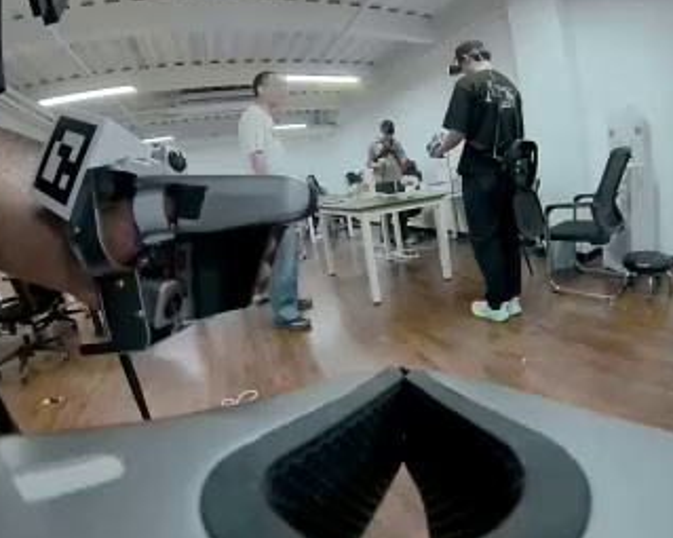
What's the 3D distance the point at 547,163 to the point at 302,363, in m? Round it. The real-world distance between the point at 547,163 and the point at 302,363 is approximately 2.5 m.
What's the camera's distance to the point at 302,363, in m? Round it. In this image, the depth of the point at 302,363 is roughly 1.7 m.
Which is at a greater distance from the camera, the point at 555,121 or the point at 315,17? Of the point at 555,121 and the point at 315,17, the more distant from the viewpoint is the point at 315,17.
